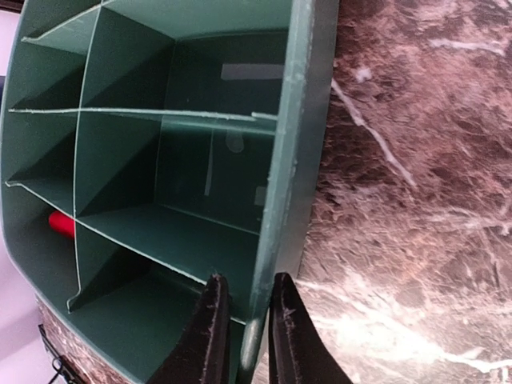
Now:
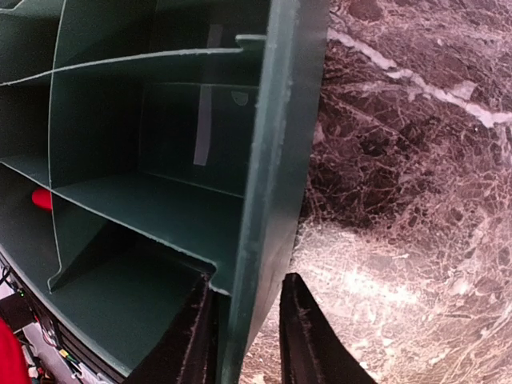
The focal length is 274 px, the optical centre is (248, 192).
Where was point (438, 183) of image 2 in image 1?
out of view
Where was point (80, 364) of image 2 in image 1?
out of view
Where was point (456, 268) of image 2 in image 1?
out of view
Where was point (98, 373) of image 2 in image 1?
out of view
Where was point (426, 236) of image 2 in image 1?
out of view
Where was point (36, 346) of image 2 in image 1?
out of view
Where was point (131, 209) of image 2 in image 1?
on the gripper
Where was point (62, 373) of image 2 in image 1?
out of view
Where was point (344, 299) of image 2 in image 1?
out of view
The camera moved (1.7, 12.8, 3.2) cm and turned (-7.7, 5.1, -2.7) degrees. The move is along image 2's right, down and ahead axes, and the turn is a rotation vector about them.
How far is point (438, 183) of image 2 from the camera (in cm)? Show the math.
Same point in image 1: out of view, so can't triangulate
Estimated depth ≈ 10.4 cm
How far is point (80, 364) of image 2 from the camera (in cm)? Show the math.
Same point in image 1: out of view, so can't triangulate
Estimated depth ≈ 32.4 cm
